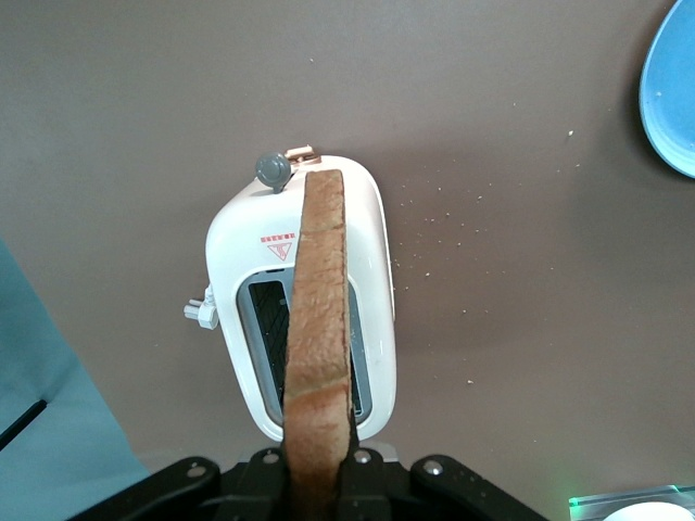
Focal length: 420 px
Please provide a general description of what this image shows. A black gripper holds a slice of brown bread above a white toaster on a grey-brown surface scattered with crumbs, with part of a round blue dish at the upper right and a teal sheet at the lower left.
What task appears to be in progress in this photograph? Handling bread at a toaster
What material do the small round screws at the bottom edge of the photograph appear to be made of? The screws appear to be made of metal.
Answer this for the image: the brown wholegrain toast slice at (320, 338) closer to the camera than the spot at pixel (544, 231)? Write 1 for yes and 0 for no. 1
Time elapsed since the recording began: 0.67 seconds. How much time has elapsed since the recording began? The elapsed time is 0.67 seconds.
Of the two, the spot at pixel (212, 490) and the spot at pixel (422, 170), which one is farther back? The spot at pixel (422, 170)
